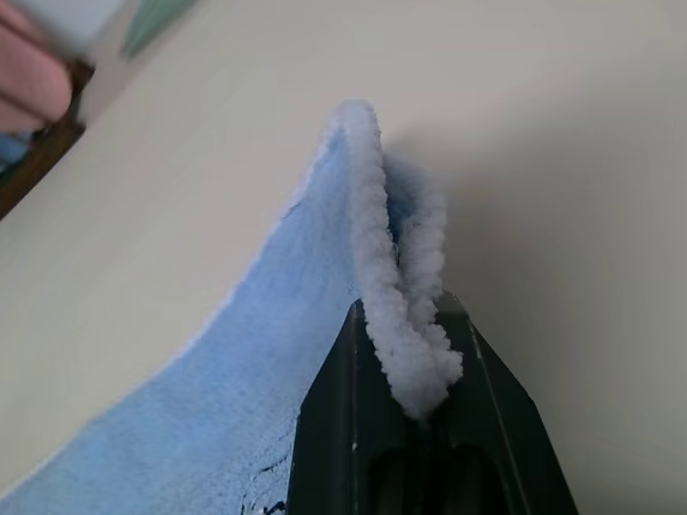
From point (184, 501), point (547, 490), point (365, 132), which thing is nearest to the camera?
point (547, 490)

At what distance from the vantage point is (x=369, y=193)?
0.259 feet

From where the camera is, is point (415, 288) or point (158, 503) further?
point (158, 503)

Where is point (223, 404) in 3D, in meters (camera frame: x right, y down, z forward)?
(-0.036, 0.044, 0.141)

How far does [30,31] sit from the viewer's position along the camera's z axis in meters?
0.524

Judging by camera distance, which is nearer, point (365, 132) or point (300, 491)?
point (300, 491)

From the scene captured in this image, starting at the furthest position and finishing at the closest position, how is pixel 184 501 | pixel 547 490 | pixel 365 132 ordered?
1. pixel 184 501
2. pixel 365 132
3. pixel 547 490

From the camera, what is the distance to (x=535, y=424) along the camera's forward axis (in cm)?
6.1

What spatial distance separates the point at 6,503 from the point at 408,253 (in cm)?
25.8

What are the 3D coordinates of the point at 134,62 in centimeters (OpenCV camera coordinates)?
(-19.6, -18.3, 44.3)

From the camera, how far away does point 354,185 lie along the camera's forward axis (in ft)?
0.268

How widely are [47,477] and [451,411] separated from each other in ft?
0.716

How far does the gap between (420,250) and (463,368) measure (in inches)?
0.83

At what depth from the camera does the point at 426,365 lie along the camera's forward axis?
2.46 inches

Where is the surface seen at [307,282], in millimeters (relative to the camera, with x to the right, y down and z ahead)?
(-10, 7, 129)

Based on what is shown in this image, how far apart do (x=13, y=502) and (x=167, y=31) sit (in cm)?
37.1

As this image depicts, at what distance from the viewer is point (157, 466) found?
156 millimetres

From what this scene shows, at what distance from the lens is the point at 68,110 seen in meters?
0.510

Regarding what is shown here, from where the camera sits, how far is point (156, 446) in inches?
6.29

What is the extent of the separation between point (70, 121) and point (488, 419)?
21.07 inches

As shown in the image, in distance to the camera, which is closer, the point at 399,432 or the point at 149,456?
the point at 399,432

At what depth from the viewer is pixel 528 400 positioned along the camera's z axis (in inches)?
2.50
